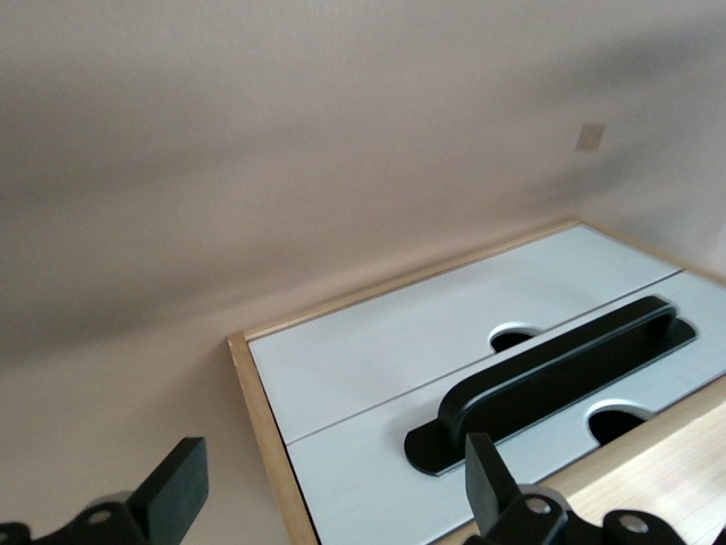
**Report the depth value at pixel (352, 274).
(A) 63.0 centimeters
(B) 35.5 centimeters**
B

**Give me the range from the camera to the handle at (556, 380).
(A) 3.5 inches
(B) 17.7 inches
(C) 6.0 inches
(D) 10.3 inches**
D

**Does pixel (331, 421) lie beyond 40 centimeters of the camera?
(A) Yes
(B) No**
B

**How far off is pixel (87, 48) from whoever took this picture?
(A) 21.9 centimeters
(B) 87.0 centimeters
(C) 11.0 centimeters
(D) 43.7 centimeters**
A

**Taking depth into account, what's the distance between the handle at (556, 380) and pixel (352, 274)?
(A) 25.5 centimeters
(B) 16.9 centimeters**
B

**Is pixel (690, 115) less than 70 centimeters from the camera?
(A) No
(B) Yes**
B

